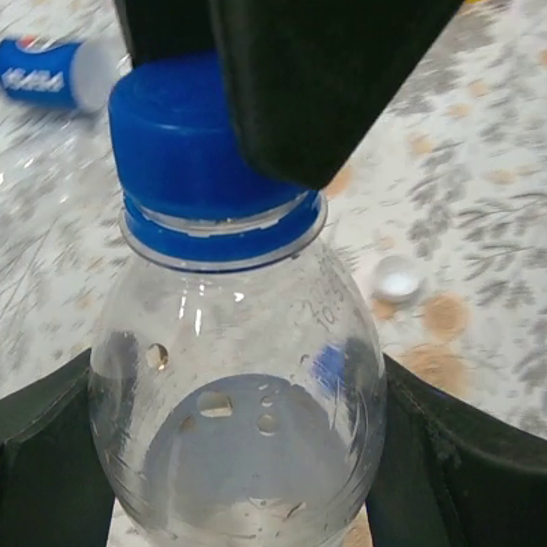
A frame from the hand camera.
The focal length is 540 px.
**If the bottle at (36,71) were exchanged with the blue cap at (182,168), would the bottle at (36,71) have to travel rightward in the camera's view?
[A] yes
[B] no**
A

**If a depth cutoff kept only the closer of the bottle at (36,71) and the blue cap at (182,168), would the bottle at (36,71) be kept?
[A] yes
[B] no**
B

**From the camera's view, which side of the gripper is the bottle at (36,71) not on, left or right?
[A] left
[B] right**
B

